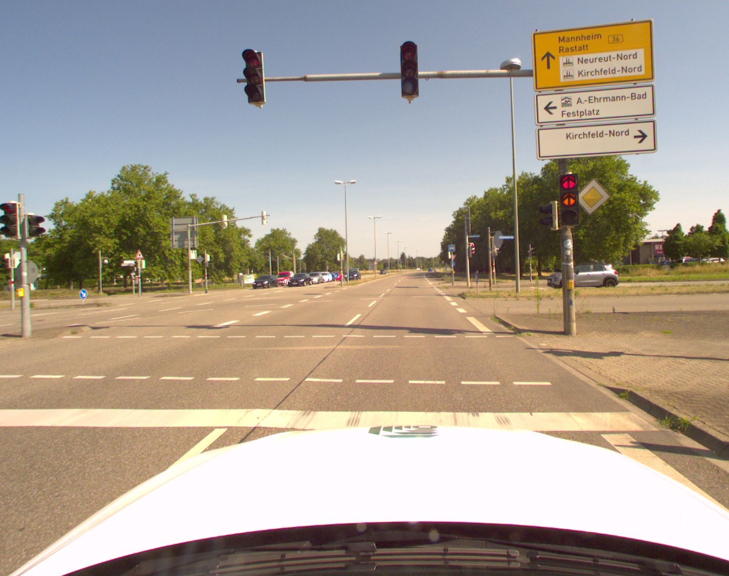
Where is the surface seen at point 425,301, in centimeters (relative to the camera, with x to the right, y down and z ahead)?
(293, 61, 1956)

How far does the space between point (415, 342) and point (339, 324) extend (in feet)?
11.7

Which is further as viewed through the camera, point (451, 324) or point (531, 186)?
point (531, 186)

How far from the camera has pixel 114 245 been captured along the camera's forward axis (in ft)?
164

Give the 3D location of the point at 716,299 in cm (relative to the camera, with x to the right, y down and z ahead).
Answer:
(1408, 48, 1572)

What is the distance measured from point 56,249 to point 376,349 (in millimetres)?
69445

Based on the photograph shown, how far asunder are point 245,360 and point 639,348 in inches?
281

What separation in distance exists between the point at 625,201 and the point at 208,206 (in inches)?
2321

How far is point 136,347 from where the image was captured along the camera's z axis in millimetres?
9127

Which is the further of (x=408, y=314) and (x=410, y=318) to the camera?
(x=408, y=314)

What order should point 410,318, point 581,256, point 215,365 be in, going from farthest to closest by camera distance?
point 581,256 > point 410,318 > point 215,365

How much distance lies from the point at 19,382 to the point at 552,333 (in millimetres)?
9606

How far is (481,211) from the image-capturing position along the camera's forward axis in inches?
2550

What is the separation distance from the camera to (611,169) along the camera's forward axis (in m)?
40.7

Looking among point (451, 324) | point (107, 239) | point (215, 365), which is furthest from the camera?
point (107, 239)

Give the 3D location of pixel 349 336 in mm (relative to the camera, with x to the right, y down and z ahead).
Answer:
(-275, 1065, 9565)

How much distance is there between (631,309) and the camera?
539 inches

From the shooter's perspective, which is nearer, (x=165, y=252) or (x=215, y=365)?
(x=215, y=365)

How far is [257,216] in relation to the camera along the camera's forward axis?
37.1m

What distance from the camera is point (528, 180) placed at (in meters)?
49.6

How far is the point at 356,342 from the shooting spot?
896cm

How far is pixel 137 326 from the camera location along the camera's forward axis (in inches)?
506

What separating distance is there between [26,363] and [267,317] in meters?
7.11
